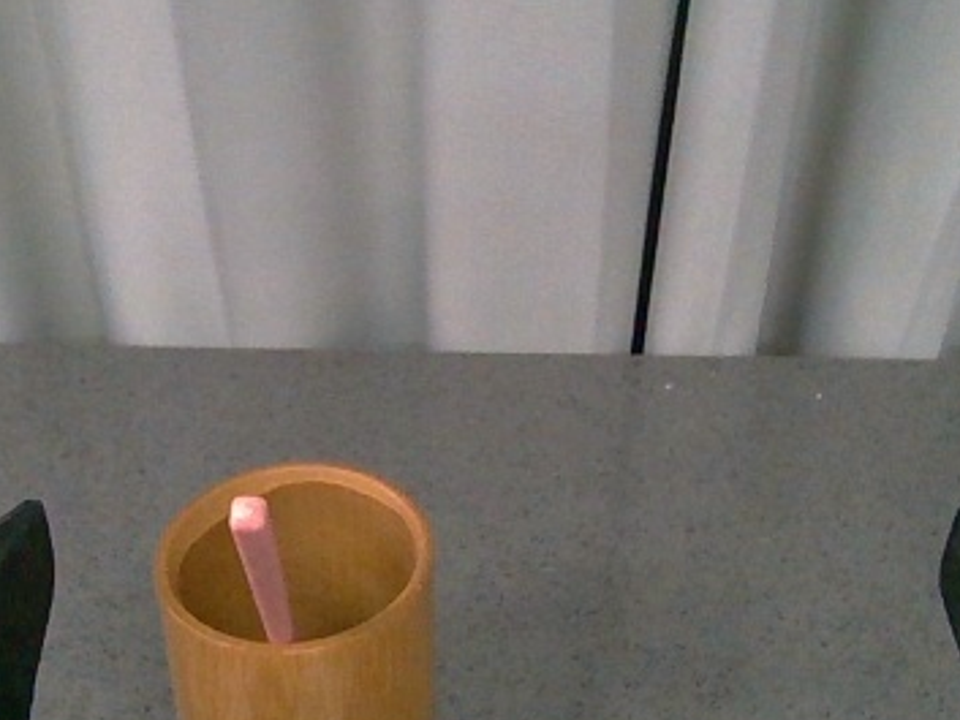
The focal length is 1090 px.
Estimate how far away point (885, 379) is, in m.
0.615
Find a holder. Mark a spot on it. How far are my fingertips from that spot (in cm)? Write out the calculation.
Where the fingertips would meet: at (474, 535), depth ~ 10.0 cm
Holder: at (300, 705), depth ~ 29.2 cm
Forward = object depth - fingertip depth = 29.2 - 10.0 = 19.2 cm
Right of the fingertips ~ -3.2 cm
Down from the fingertips ~ 8.9 cm
Distance = sqrt(forward**2 + right**2 + down**2) = sqrt(19.2**2 + (-3.2)**2 + 8.9**2) = 21.4 cm
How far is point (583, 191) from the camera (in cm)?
58.6
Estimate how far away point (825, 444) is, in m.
0.564
